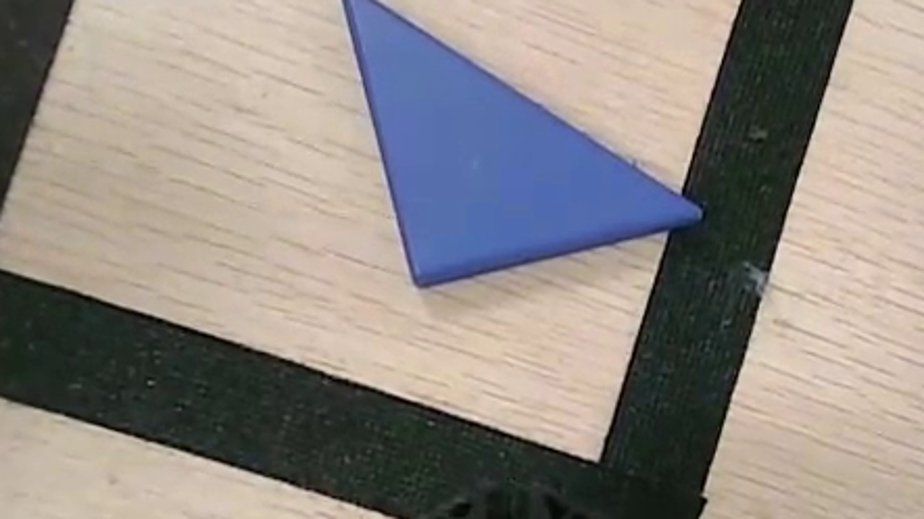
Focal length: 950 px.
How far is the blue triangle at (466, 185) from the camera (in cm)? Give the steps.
Physical size ≈ 3.3 cm
Edge pixels: (411, 272), (524, 95)
Apparent size = √((524 − 411)² + (272 − 95)²) = 210 px
Depth = focal length × physical size ÷ apparent size = 950 × 3.3 ÷ 210 = 14.9 cm
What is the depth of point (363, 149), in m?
0.153
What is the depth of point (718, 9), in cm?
16.1
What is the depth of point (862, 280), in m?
0.164
